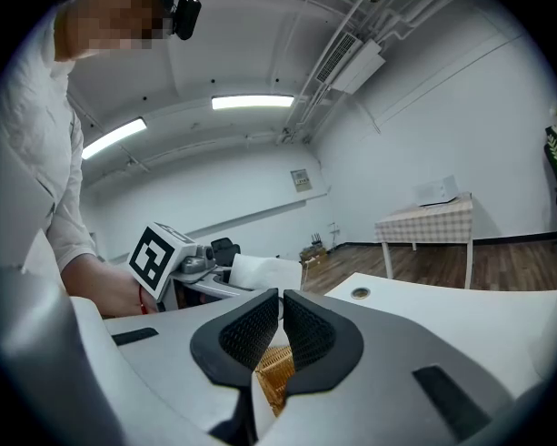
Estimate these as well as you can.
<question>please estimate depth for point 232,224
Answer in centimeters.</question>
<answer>273.1 cm</answer>
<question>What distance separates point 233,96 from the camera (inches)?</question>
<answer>52.6 in</answer>
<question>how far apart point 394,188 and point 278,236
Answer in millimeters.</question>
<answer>2388 mm</answer>
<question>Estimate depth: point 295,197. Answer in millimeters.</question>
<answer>3121 mm</answer>
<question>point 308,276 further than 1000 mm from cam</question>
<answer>yes</answer>
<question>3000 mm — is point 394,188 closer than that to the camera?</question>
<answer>yes</answer>
